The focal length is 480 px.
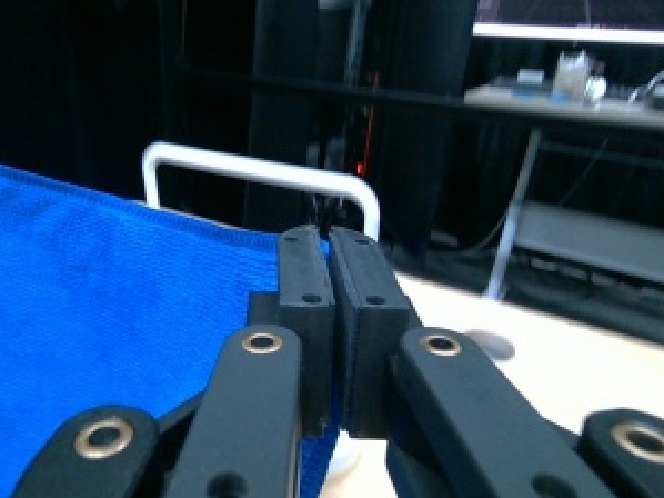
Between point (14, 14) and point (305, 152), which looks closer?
point (14, 14)

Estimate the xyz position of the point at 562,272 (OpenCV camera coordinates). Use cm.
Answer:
(92.0, 9.4, 203.6)

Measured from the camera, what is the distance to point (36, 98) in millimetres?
1209

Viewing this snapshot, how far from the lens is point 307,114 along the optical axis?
1.60m

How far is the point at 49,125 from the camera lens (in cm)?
125.6

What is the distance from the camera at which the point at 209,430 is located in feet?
0.18

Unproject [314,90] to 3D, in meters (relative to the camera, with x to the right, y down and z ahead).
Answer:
(-0.047, -0.394, 1.201)

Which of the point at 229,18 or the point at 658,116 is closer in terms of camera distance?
the point at 658,116

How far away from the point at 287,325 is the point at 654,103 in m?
1.33

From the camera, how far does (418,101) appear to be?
109.9cm

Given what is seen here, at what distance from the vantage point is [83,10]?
1.25m

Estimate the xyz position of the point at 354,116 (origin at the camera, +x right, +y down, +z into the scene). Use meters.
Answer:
(0.089, -0.565, 2.085)

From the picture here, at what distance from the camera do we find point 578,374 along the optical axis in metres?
0.44

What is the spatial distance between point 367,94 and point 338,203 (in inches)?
35.49

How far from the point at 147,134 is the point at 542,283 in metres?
1.56

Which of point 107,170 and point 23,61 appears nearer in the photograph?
point 23,61

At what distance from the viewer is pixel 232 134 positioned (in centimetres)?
159.7

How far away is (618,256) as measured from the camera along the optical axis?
1.57 meters

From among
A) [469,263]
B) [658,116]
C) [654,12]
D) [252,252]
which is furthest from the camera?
[469,263]

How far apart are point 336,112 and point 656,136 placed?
1310 mm

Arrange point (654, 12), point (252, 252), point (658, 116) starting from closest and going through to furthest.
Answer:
point (252, 252) < point (658, 116) < point (654, 12)

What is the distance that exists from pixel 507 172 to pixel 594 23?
651 millimetres

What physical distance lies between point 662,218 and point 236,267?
2.02m
